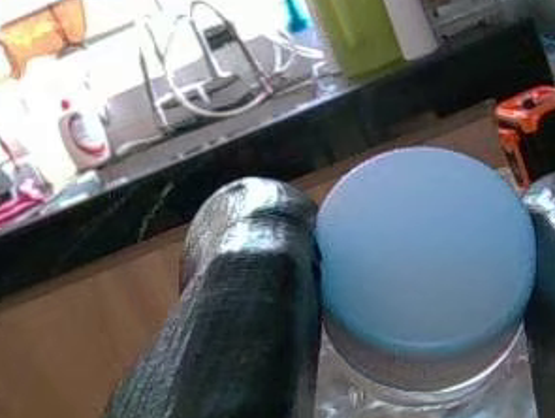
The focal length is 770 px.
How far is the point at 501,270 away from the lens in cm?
8.9

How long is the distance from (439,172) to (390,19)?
1056 millimetres

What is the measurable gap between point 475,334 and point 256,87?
4.707 ft

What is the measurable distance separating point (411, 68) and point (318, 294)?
3.233 feet

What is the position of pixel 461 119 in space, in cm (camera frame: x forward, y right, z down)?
(103.5, 25.6, -12.4)

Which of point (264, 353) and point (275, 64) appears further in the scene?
point (275, 64)

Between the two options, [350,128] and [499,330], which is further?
[350,128]

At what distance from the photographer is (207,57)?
59.40 inches

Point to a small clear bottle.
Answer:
(424, 354)

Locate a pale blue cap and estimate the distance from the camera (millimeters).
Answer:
(424, 253), 92 millimeters

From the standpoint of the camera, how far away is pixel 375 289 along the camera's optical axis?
0.298ft

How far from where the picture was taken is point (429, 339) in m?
0.087

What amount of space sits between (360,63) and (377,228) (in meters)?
1.103

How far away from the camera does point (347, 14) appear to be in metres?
1.141

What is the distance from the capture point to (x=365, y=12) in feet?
3.717

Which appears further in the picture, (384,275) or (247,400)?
(384,275)

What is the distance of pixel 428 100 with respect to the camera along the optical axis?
1042 mm

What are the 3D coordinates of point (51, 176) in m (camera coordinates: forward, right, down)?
(1.730, -0.485, -0.073)

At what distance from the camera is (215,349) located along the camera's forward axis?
0.066m
